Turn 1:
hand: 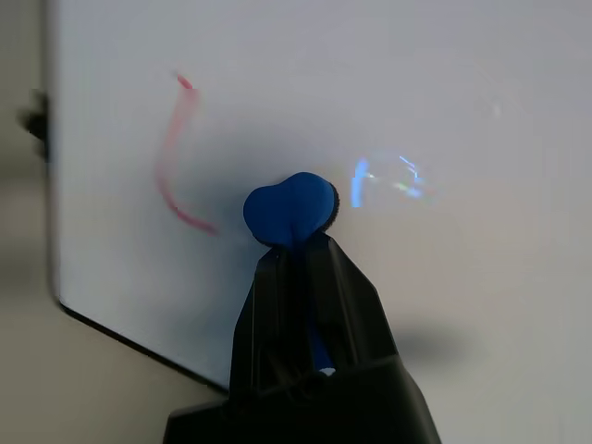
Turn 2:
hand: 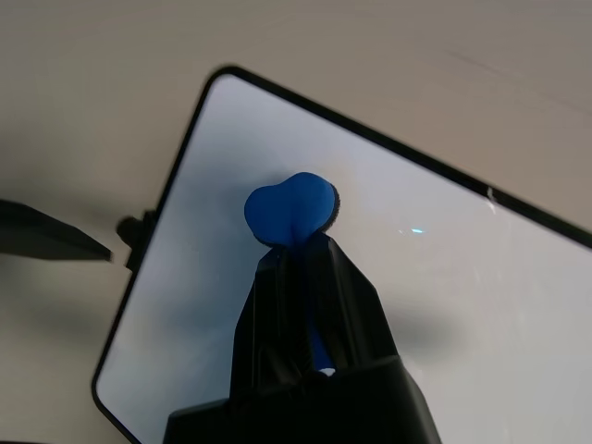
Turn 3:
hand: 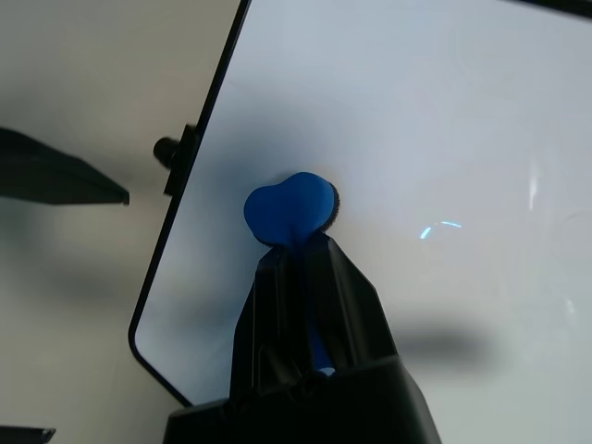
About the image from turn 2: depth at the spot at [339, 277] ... 9.6 cm.
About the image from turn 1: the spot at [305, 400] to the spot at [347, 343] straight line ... 1.8 cm.
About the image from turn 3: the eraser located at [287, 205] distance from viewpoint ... 13.5 cm.
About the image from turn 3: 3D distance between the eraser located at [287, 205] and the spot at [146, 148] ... 12.8 cm.
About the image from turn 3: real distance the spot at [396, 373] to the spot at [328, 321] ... 2.6 cm.
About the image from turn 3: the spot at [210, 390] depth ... 18.7 cm.
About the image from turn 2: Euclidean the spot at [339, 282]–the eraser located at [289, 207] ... 4.6 cm.
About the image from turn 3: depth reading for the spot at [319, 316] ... 8.9 cm.
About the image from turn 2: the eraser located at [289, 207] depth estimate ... 13.3 cm.
